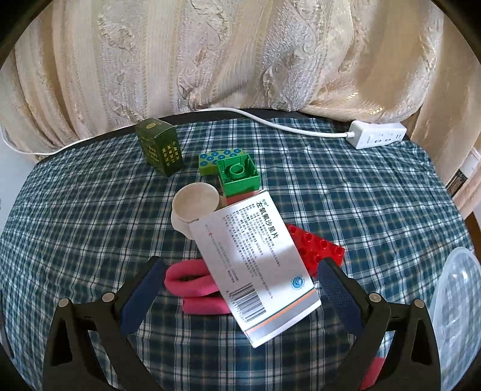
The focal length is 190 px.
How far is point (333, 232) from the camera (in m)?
0.179
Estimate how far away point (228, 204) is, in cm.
16.9
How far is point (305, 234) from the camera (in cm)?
15.5
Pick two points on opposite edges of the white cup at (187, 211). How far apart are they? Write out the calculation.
Actual size ≈ 6.0 cm
Opposite edges: (174, 228), (209, 184)
Apparent size = √((209 - 174)² + (228 - 184)²) = 56 px
